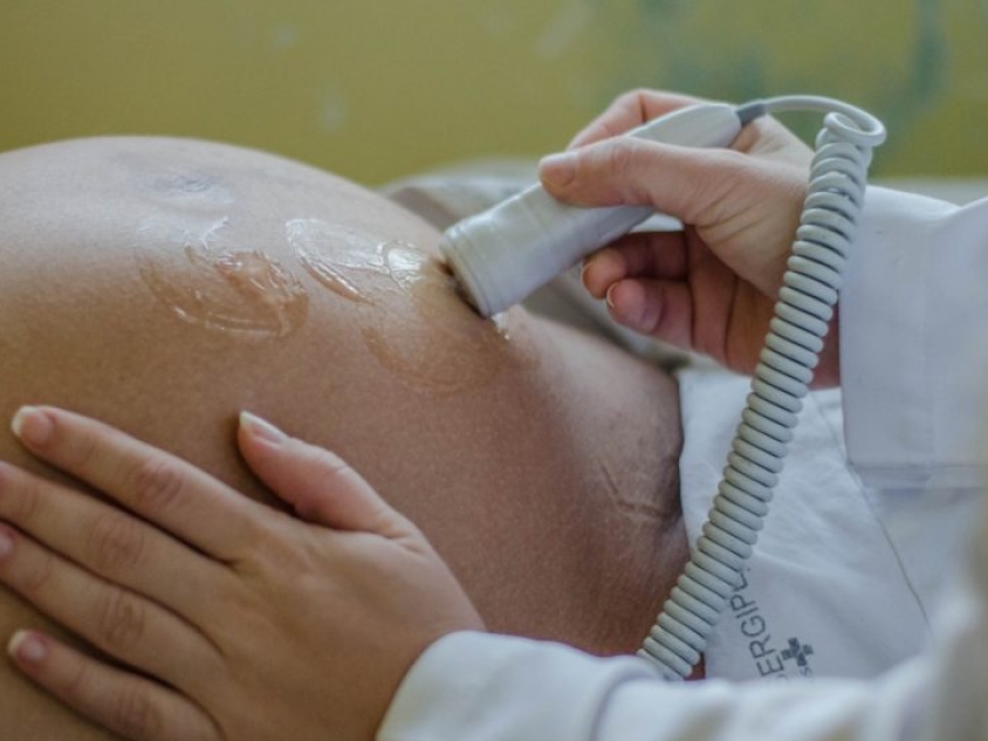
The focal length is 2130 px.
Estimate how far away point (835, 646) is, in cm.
69.8
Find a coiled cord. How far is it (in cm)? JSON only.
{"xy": [774, 379], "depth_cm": 68.1}
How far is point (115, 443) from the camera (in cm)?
62.4
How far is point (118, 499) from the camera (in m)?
0.62
